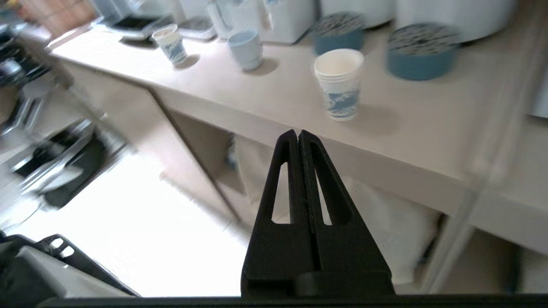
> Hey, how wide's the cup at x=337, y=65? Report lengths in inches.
About 2.5 in.
